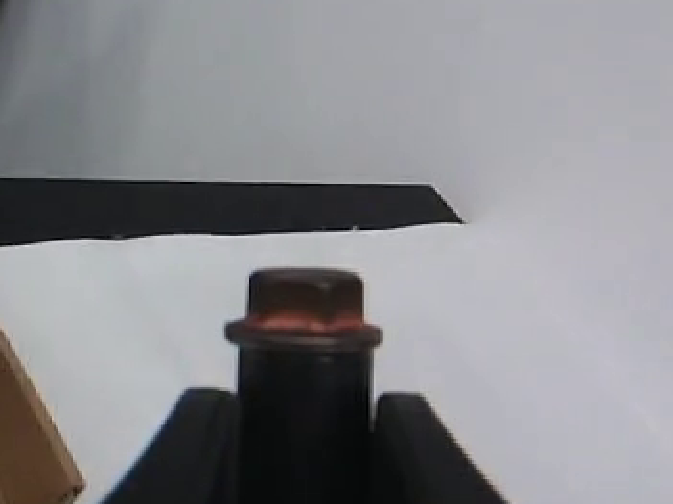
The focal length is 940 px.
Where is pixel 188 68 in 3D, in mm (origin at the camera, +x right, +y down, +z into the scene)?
(-176, -219, 1110)

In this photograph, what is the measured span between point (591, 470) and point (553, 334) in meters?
0.12

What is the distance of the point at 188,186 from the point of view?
0.59 meters

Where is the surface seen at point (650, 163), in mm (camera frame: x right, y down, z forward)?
(241, -68, 740)

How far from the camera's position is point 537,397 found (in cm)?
63.3

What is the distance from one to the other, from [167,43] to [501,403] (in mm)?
704

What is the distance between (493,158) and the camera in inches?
32.87

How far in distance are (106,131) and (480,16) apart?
1.947 ft

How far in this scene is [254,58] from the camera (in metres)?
1.03

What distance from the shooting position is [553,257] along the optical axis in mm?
799

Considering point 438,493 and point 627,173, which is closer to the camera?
point 438,493

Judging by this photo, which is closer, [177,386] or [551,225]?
[177,386]

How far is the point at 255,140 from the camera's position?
103.9 cm

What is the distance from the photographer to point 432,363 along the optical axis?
59.8cm

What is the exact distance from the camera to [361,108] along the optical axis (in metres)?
0.93

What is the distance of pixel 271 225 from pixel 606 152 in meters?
0.30

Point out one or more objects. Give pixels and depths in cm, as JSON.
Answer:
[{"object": "black sleeve", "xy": [301, 489], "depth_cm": 11.0}]
